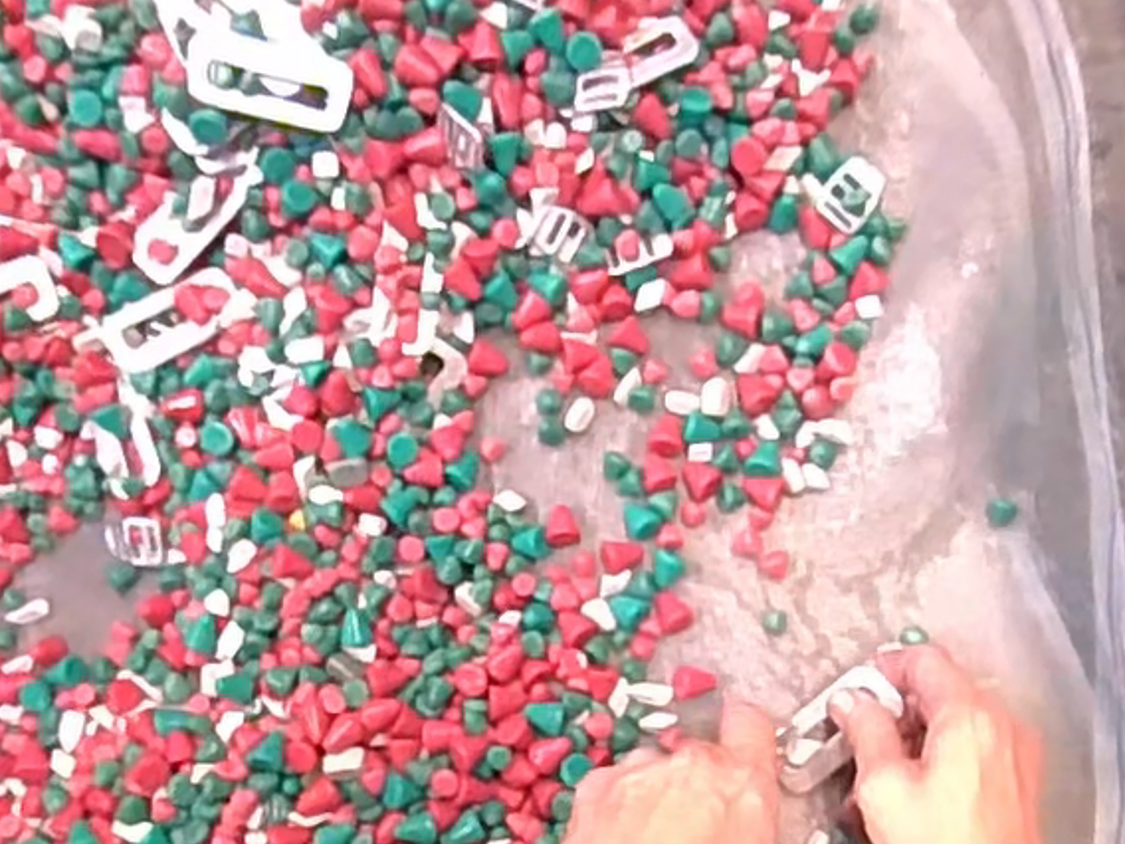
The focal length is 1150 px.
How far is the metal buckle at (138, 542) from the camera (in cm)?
50.1
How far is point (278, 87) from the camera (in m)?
0.44
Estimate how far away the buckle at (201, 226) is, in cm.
46.8
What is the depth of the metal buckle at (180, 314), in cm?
48.2
